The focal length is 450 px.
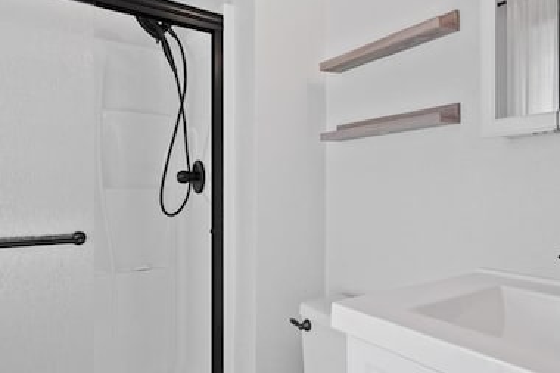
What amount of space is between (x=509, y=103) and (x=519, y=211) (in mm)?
281

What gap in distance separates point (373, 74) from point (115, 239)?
127 cm

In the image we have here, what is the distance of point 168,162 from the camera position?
2.09 m

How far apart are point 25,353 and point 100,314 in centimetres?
28

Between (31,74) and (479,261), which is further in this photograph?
(31,74)

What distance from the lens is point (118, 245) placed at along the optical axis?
201cm

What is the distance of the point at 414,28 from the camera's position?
4.17 ft

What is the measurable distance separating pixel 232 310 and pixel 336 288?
0.42 metres

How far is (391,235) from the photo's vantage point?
1.50 metres

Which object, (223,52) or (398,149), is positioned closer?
(398,149)

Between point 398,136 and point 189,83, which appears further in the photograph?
point 189,83

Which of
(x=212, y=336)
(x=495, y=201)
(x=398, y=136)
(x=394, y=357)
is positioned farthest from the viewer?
(x=212, y=336)

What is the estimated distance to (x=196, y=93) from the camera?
199 cm

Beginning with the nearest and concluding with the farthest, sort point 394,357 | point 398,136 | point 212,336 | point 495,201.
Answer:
1. point 394,357
2. point 495,201
3. point 398,136
4. point 212,336

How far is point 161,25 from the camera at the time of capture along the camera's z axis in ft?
5.85

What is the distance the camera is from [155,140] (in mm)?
2076

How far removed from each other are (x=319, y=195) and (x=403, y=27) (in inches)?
28.3

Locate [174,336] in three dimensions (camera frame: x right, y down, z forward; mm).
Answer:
(-457, 672, 2078)

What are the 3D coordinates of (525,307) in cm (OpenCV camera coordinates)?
(56, 28, 95)

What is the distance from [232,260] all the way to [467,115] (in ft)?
3.39

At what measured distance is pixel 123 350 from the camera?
6.53ft

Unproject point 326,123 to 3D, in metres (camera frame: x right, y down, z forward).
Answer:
(0.20, -0.26, 1.85)

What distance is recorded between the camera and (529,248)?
1072 millimetres
